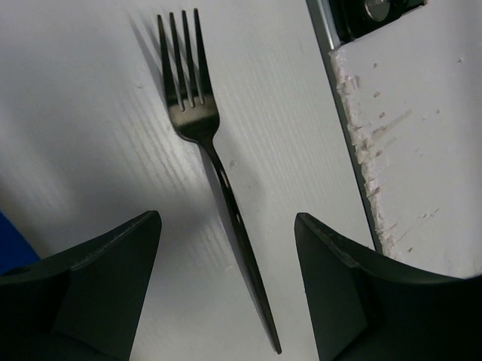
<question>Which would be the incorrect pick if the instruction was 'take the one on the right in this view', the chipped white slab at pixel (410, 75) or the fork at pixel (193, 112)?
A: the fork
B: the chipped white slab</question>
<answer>A</answer>
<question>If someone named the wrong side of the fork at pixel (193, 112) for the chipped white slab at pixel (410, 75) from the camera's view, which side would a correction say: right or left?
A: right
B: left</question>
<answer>A</answer>
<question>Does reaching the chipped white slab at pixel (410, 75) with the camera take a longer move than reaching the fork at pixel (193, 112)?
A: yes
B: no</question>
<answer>A</answer>
